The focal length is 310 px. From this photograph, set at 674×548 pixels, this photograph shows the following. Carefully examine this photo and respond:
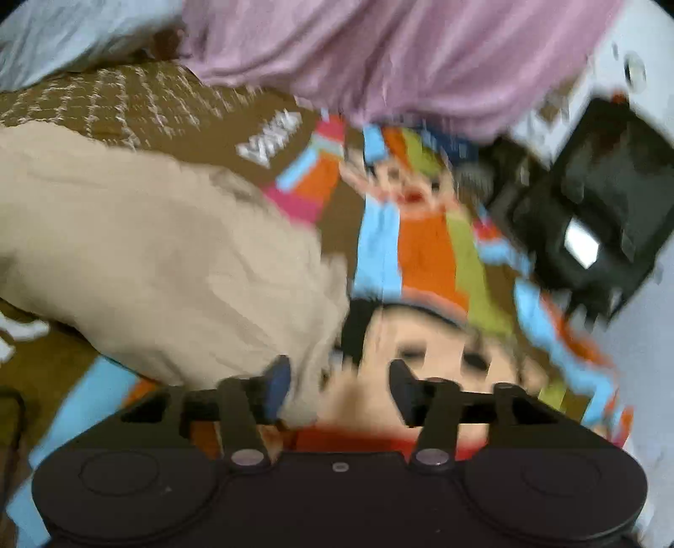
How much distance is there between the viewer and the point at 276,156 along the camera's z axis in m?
0.555

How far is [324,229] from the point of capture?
41.5 cm

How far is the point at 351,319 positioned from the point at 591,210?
0.856 meters

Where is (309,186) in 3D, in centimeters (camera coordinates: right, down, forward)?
(-5.1, -17.5, 51.2)

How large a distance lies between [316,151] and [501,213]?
2.501 ft

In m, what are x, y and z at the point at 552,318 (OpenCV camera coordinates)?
(0.362, 0.050, 0.446)

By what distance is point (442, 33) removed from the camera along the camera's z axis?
94.0 centimetres

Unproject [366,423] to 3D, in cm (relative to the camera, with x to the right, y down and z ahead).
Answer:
(1.6, 8.1, 17.8)

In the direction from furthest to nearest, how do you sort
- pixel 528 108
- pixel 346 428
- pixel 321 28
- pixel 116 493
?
pixel 528 108 → pixel 321 28 → pixel 346 428 → pixel 116 493

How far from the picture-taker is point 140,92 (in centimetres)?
52.4

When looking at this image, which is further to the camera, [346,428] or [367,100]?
[367,100]

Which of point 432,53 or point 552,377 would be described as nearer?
point 552,377

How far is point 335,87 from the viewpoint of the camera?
1079 mm

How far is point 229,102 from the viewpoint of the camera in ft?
2.254

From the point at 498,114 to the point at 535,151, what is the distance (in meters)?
0.321

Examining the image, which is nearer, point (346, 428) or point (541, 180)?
point (346, 428)

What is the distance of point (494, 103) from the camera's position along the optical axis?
1157mm

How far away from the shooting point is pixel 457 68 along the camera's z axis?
3.410ft

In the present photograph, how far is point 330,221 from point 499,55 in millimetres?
1340

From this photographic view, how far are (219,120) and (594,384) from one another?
818mm

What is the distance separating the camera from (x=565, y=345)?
14.96 inches

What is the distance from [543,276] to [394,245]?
612 mm

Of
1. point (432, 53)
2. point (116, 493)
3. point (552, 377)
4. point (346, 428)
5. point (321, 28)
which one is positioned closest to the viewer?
point (116, 493)
